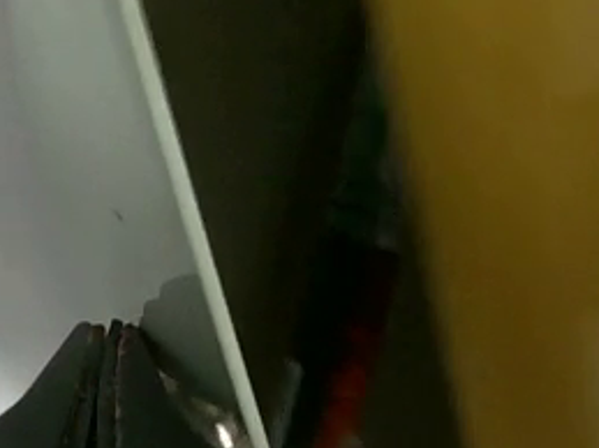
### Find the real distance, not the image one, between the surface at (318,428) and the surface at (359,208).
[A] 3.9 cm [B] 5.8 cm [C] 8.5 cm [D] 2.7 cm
[A]

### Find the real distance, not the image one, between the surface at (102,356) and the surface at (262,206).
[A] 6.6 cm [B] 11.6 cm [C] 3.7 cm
[C]

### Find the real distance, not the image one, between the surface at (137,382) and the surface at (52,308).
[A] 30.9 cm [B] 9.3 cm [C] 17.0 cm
[B]

